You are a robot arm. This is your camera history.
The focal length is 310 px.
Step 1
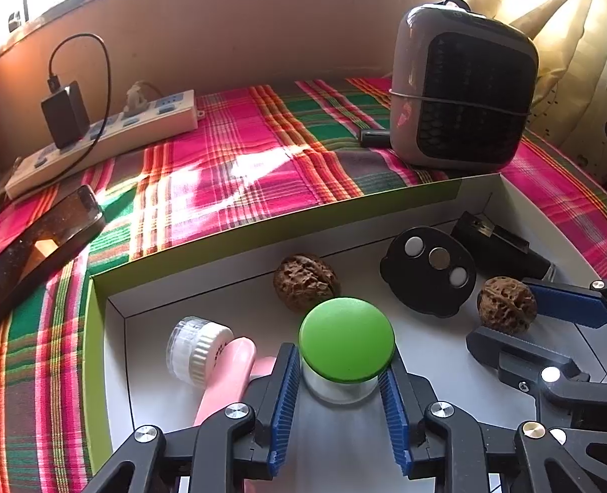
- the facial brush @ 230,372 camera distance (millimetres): 98
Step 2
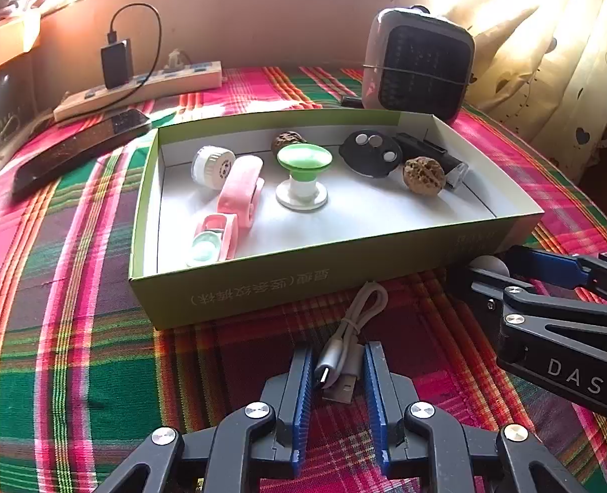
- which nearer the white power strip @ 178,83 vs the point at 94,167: point at 94,167
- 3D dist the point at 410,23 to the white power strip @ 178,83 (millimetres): 290
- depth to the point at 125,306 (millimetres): 136
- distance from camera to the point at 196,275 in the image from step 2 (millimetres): 108
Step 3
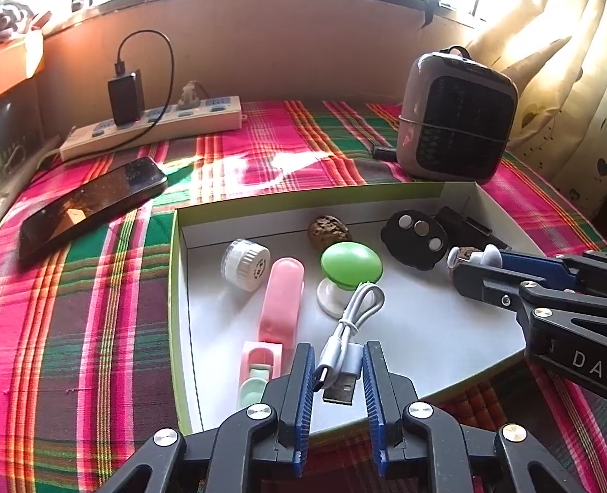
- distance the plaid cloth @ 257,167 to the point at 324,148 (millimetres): 87
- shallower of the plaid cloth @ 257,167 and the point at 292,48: plaid cloth @ 257,167
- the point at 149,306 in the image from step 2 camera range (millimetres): 111
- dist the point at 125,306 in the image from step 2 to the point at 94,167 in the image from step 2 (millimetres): 166
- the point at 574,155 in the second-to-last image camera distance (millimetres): 593
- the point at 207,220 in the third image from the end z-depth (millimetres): 188
